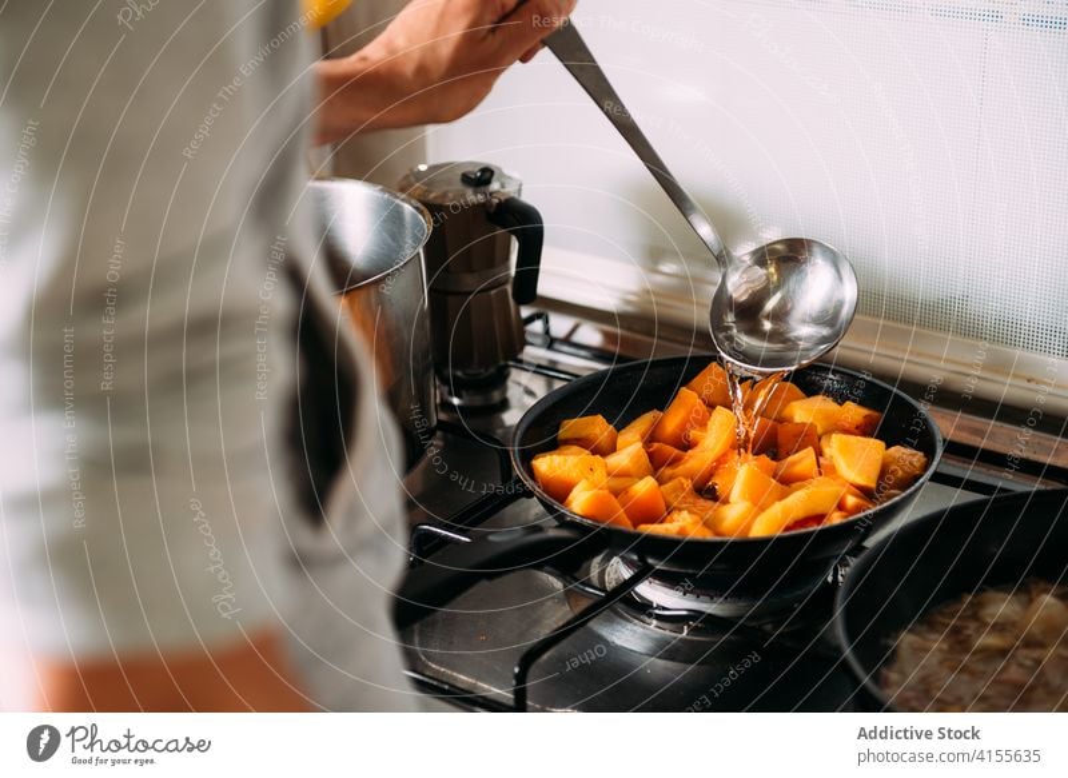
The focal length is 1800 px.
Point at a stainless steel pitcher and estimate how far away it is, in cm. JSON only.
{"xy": [383, 294], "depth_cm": 108.3}
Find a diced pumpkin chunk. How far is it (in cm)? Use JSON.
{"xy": [798, 506], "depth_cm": 101.1}
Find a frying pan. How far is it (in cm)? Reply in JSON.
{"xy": [664, 550], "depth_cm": 99.3}
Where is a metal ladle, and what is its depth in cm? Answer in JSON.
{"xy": [753, 283], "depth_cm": 114.0}
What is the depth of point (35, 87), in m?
0.801
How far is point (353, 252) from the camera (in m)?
1.202
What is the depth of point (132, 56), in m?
0.822
